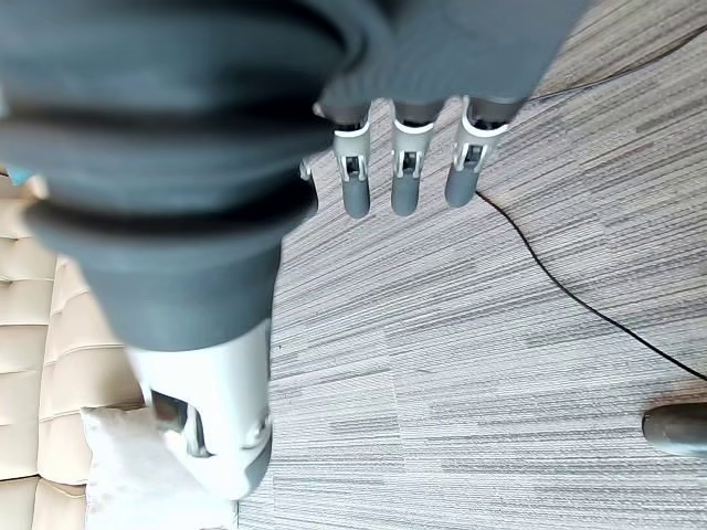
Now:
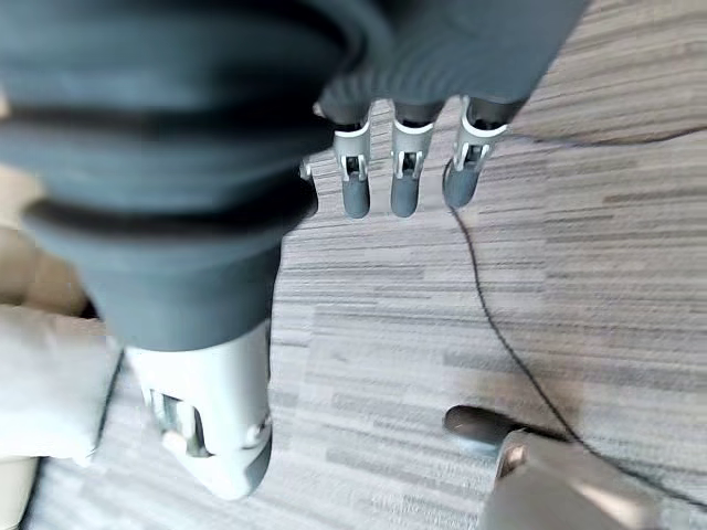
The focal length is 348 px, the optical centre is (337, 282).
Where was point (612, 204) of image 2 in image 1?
[647, 131]
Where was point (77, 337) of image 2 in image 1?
hidden
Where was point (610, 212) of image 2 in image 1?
[648, 140]
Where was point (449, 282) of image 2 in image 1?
[504, 266]
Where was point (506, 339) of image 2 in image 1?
[586, 302]
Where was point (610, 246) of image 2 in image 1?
[661, 175]
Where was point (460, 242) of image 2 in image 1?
[501, 224]
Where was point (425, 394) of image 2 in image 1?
[521, 382]
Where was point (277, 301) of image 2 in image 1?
[348, 334]
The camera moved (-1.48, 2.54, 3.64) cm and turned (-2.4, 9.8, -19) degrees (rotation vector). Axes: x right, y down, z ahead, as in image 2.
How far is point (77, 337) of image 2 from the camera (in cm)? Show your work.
Match in image 1: hidden, so can't triangulate
Depth by eye ≈ 95.8 cm
